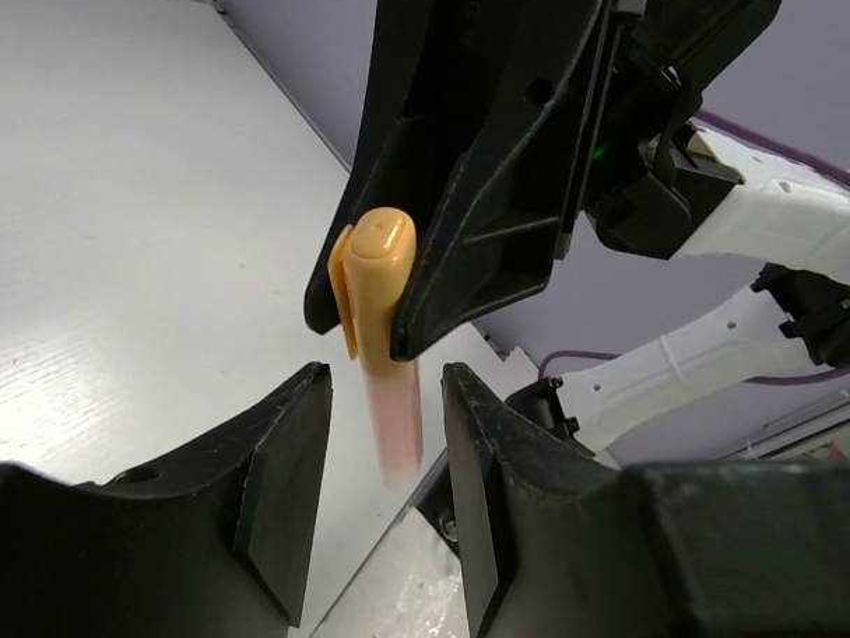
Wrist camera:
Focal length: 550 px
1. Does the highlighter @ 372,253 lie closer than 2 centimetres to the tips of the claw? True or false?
false
